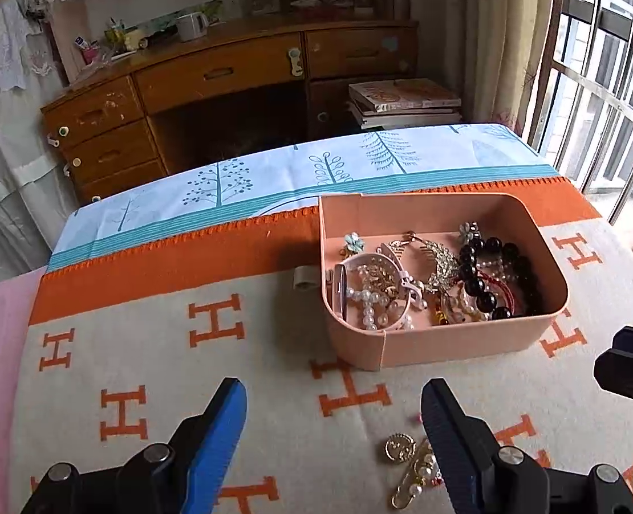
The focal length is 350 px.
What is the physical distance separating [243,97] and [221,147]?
8.69 inches

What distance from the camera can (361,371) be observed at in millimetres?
226

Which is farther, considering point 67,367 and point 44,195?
point 44,195

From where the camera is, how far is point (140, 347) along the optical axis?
0.254 metres

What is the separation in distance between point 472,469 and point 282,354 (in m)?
0.192

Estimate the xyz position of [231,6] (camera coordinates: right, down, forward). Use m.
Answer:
(-0.347, -1.029, 1.130)

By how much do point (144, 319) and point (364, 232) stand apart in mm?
207

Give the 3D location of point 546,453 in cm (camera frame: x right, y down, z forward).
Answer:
(15.1, 12.4, 16.6)

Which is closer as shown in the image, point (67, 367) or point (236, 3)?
point (67, 367)

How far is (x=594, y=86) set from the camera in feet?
1.766

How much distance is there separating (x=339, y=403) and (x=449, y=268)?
0.132m

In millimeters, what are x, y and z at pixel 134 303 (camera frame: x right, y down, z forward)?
(-166, 38, 287)

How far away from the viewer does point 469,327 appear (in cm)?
19.1

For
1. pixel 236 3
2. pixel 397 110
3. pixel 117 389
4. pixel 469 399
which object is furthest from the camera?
pixel 236 3

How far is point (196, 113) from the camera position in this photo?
1226mm

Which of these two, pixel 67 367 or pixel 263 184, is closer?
pixel 67 367

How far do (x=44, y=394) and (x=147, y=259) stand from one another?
0.556 ft

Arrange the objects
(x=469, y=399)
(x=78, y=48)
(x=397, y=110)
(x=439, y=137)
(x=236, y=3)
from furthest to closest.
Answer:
(x=236, y=3), (x=78, y=48), (x=397, y=110), (x=439, y=137), (x=469, y=399)

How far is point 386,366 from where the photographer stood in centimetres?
22.4

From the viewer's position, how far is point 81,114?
2.753 feet

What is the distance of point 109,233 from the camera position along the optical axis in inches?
14.36

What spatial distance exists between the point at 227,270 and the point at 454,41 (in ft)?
2.858

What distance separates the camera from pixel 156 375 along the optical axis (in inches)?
9.31
